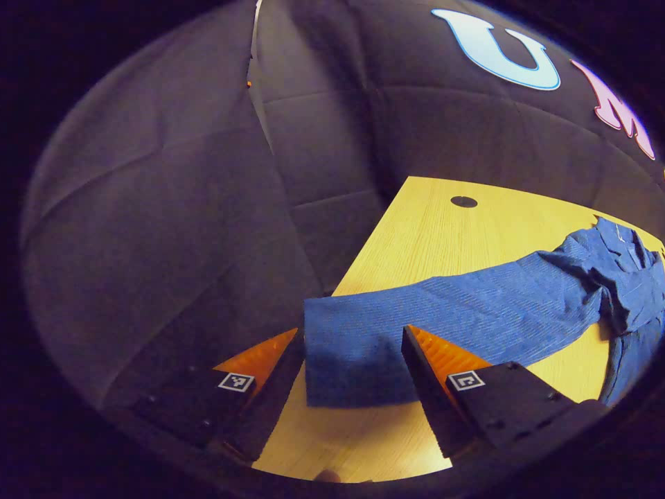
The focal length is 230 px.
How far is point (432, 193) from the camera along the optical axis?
0.429 meters

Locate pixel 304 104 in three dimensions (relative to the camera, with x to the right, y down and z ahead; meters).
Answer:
(-0.086, -0.444, 0.479)

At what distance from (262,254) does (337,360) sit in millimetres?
458

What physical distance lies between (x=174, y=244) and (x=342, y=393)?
42.1cm

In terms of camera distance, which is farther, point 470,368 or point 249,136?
point 249,136

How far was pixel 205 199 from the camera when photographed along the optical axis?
0.416m

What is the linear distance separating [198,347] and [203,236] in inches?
11.41

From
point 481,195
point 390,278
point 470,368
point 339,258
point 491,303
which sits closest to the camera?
point 470,368

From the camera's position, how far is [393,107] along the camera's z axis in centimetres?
45.1

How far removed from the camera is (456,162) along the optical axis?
0.477 metres

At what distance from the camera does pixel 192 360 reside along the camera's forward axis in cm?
38.2

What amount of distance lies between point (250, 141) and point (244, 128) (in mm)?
44

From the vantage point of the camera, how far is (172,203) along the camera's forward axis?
13.87 inches

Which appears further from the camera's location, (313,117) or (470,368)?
(313,117)

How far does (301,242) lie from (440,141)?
1.739 ft

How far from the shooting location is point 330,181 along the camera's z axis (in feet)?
2.005

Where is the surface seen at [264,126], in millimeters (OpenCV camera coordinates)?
(-194, -381, 502)

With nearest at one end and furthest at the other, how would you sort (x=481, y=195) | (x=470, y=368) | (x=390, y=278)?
(x=470, y=368) → (x=390, y=278) → (x=481, y=195)

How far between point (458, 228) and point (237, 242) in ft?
1.529

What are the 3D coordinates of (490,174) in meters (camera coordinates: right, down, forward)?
(0.409, -0.229, 0.442)

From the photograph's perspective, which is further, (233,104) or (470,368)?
(233,104)

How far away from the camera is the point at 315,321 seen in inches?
7.54

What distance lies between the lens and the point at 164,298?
34.3cm
